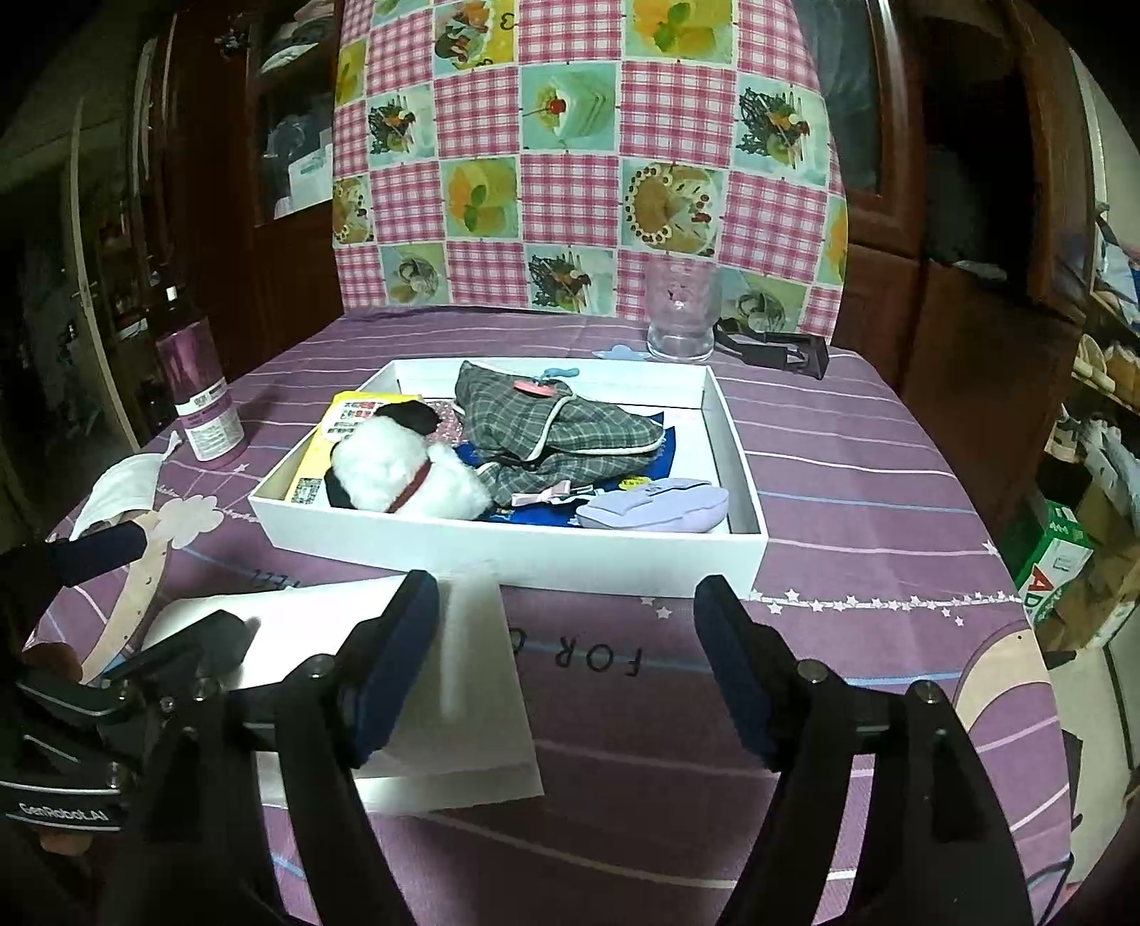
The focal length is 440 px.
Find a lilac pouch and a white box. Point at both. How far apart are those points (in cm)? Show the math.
Lilac pouch: pixel (686, 506), depth ≈ 18.6 cm
White box: pixel (532, 558), depth ≈ 18.8 cm
Offset in the image plane ≈ 7.1 cm
Depth offset = 18.8 − 18.6 = 0.2 cm
Distance = √(offset in the image plane² + depth offset²) = √(7.1² + 0.2²) = 7.1 cm
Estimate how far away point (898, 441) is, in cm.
29.4
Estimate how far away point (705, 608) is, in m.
0.106
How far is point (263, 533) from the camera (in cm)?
23.7
